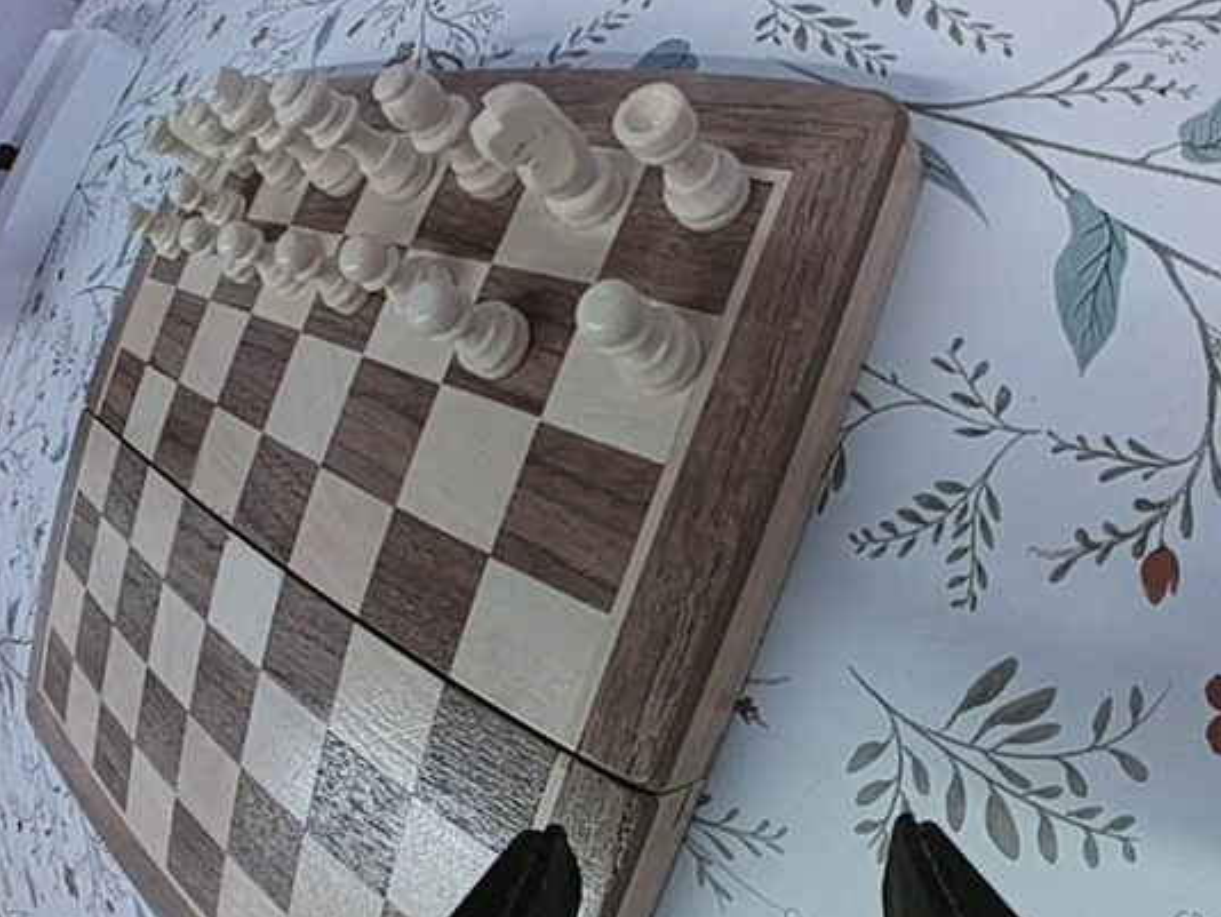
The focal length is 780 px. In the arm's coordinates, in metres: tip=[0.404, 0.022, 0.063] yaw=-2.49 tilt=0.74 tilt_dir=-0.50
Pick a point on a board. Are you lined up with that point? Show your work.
Board: pixel (561, 543)
Going straight down, the gripper lands at: (824, 785)
Offset right in the image ~ -0.044 m
Offset up in the image ~ 0.049 m
Image right, in the arm's axes = (cos(yaw), sin(yaw)) = (cos(-2.49), sin(-2.49)) = (-0.795, -0.606)
Image up, in the arm's axes = (-sin(yaw), cos(yaw)) = (0.606, -0.795)
Move = offset right * image right + offset up * image up = -0.044 * (-0.795, -0.606) + 0.049 * (0.606, -0.795) = (0.065, -0.012) m
New position = tip + move = (0.404, 0.022) + (0.065, -0.012) = (0.469, 0.010) m
Length of the move = sqrt(0.065**2 + (-0.012)**2) = 0.066 m
Lined up (within 0.02 m)? 0.066 >= 0.02, so no
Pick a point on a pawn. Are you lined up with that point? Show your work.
Pawn: pixel (652, 344)
Going straight down, the gripper lands at: (824, 785)
Offset right in the image ~ -0.019 m
Offset up in the image ~ 0.081 m
Image right, in the arm's axes = (cos(yaw), sin(yaw)) = (cos(-2.49), sin(-2.49)) = (-0.795, -0.606)
Image up, in the arm's axes = (-sin(yaw), cos(yaw)) = (0.606, -0.795)
Move = offset right * image right + offset up * image up = -0.019 * (-0.795, -0.606) + 0.081 * (0.606, -0.795) = (0.064, -0.053) m
New position = tip + move = (0.404, 0.022) + (0.064, -0.053) = (0.468, -0.031) m
Length of the move = sqrt(0.064**2 + (-0.053)**2) = 0.083 m
Lined up (within 0.02 m)? 0.083 >= 0.02, so no
